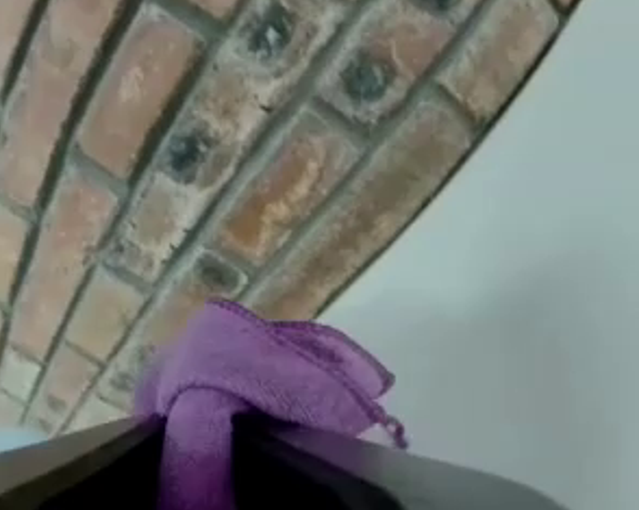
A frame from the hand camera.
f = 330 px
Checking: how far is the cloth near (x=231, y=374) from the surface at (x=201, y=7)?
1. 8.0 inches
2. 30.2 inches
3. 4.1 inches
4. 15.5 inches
1. 8.0 inches
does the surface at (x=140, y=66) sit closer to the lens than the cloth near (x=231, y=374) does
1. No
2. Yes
1. No
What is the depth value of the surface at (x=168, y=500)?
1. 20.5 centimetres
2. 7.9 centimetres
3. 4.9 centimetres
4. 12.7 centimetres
2. 7.9 centimetres
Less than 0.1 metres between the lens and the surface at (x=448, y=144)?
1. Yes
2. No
2. No
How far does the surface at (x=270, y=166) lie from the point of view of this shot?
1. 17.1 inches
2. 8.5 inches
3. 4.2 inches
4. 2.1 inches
2. 8.5 inches
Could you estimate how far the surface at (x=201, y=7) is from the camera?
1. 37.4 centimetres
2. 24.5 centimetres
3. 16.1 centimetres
3. 16.1 centimetres
